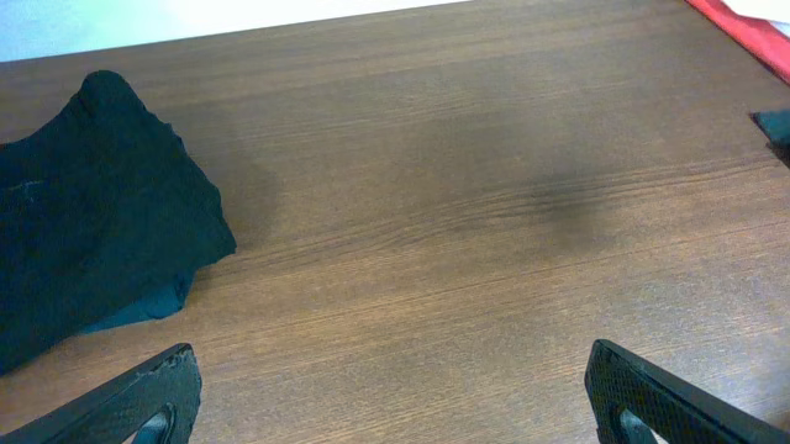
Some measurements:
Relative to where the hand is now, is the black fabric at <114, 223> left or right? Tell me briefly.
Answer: Left, judging by the image.
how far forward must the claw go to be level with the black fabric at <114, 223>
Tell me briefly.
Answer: 9.7 inches more.
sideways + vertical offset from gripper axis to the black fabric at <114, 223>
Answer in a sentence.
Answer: Move the gripper 9.9 inches to the left and 3.3 inches down.
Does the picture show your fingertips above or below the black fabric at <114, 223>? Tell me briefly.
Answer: In the picture, the fingertips are below the black fabric at <114, 223>.
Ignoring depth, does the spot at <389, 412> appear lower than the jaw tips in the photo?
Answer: Yes.
